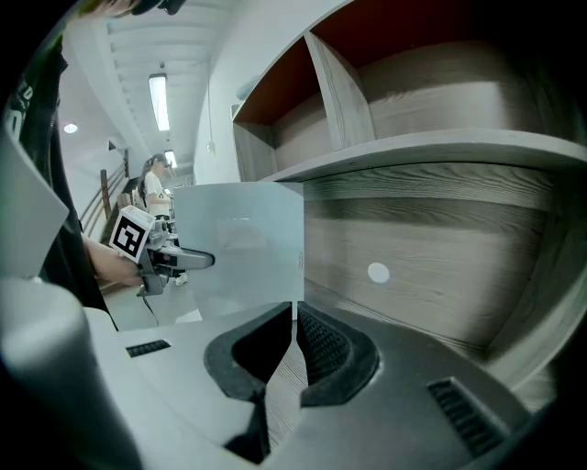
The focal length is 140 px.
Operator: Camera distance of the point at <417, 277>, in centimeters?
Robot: The depth is 20.9 centimeters.
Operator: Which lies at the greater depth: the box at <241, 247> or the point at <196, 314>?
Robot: The farther one is the point at <196, 314>.
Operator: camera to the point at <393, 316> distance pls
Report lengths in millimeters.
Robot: Estimated at 261 millimeters.
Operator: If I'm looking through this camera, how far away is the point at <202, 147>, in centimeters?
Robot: Roughly 156.3 centimeters from the viewpoint.
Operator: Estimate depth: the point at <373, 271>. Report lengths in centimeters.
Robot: That's 28.4 centimeters.
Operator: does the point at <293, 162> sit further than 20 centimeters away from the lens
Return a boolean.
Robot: True
